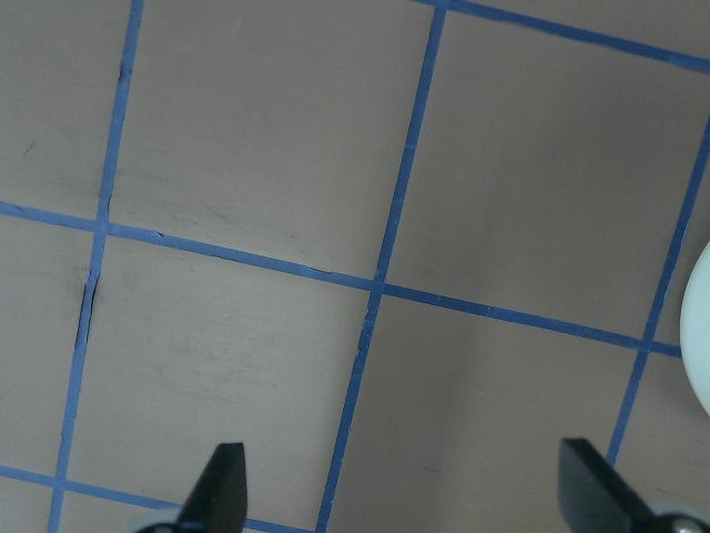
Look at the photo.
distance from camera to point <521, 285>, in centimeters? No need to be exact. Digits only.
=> 44
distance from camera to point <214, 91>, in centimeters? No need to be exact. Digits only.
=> 42
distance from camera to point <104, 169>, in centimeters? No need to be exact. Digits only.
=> 43
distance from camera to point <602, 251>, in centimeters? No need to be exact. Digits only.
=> 44
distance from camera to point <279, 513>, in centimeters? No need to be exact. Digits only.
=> 47
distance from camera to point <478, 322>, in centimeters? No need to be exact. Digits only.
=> 45
